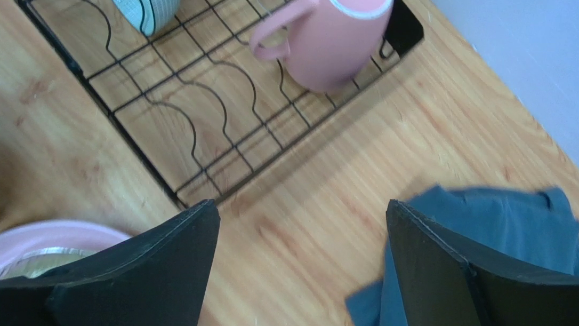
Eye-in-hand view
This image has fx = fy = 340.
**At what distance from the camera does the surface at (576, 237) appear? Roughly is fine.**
Approx. 0.35 m

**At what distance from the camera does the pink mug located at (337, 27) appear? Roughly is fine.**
Approx. 0.27 m

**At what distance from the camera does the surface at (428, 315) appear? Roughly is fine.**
Approx. 0.10 m

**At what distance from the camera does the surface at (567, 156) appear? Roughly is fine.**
Approx. 0.42 m

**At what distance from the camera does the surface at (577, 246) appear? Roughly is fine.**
Approx. 0.36 m

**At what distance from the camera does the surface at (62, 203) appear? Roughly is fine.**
Approx. 0.31 m

